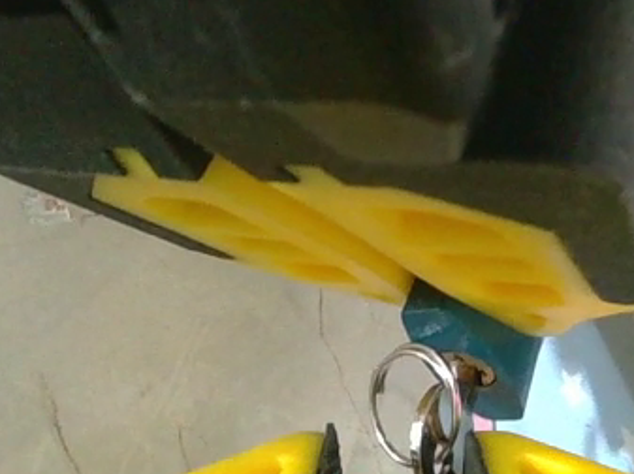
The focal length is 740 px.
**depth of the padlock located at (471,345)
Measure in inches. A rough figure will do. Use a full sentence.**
The photo places the padlock located at (471,345) at a depth of 4 in.

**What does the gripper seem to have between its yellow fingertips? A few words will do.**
A key on a ring

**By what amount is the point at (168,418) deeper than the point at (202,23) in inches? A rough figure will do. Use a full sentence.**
Compared with the point at (202,23), the point at (168,418) is farther from the lens by 4 in.

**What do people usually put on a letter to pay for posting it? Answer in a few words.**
A postage stamp

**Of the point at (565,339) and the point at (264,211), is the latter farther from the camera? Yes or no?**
No.

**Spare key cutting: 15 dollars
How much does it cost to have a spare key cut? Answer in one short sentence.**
Having a spare key cut costs 15 dollars.

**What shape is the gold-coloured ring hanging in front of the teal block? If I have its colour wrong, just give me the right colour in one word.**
Silver

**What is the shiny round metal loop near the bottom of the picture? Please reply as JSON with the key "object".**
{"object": "key ring"}

